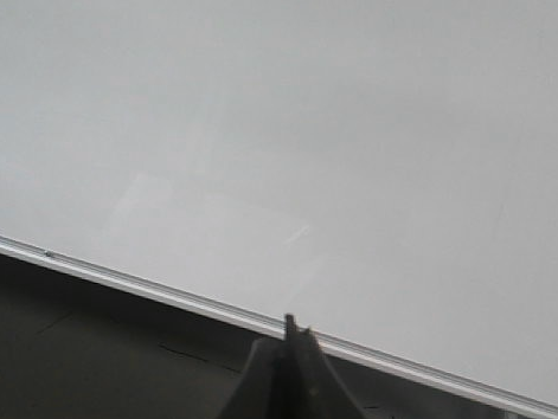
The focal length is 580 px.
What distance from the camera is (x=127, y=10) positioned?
1.355 feet

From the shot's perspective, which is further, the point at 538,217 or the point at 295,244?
the point at 295,244

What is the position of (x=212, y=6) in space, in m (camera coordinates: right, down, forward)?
(-0.045, -0.137, 0.399)

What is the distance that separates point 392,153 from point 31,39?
0.916 ft

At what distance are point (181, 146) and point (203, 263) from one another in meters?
0.103

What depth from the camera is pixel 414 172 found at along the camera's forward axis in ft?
1.366

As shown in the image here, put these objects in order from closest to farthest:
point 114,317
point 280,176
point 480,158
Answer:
point 480,158
point 280,176
point 114,317

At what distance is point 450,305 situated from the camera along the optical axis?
45.4 cm

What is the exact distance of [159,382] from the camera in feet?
3.853

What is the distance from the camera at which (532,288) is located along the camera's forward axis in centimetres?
43.3

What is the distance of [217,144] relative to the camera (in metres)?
0.441

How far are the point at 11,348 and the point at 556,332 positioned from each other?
3.566ft

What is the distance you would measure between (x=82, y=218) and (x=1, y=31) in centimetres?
15.6

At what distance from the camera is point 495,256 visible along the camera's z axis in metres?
0.429

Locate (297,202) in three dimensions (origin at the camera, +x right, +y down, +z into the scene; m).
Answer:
(0.015, -0.005, 0.446)

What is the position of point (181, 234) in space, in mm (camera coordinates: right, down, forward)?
(-80, 21, 481)

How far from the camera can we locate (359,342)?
488 millimetres

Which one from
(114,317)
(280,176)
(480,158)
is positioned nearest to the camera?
(480,158)

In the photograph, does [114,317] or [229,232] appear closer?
[229,232]

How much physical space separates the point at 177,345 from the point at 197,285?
0.768m

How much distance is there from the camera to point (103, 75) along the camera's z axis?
0.438 meters

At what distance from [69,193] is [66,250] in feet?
0.185

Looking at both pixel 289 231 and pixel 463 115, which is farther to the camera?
pixel 289 231
